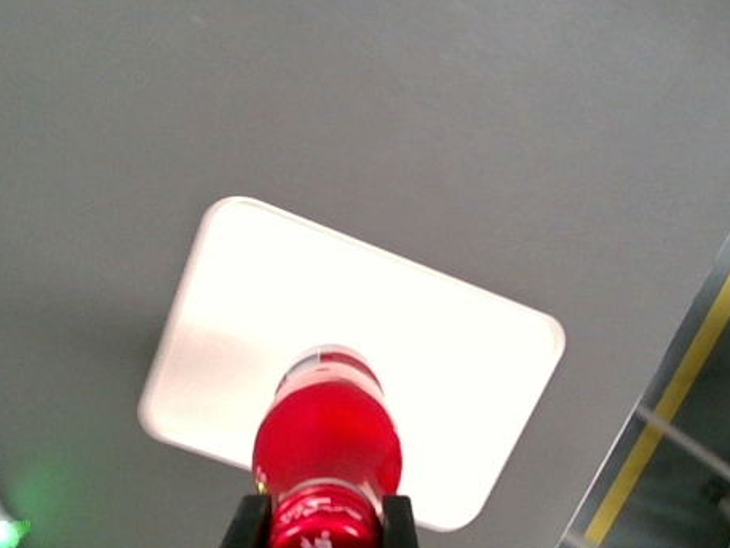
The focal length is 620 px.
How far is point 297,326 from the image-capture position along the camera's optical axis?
594 millimetres

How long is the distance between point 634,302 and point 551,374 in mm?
111

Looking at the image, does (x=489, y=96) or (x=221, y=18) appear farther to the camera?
(x=489, y=96)

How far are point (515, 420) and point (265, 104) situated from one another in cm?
40.0

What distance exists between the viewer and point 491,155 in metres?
0.581

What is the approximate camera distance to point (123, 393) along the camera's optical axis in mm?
593

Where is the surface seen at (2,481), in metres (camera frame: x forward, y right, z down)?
(0.599, -0.367, 0.210)

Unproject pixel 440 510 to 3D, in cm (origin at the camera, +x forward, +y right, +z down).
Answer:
(65.3, 8.2, 25.7)

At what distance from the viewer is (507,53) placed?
56.3 cm

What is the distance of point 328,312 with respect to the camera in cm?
59.4

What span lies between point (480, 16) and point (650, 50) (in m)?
0.163

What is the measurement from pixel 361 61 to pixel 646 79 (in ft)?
0.866

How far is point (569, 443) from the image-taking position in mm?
655

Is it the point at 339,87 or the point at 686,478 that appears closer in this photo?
the point at 339,87

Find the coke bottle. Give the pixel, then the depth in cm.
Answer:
(326, 484), 15.3 cm

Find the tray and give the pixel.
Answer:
[366,347]

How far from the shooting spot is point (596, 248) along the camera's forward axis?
0.612 meters

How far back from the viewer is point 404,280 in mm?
595

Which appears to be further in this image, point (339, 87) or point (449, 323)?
point (449, 323)
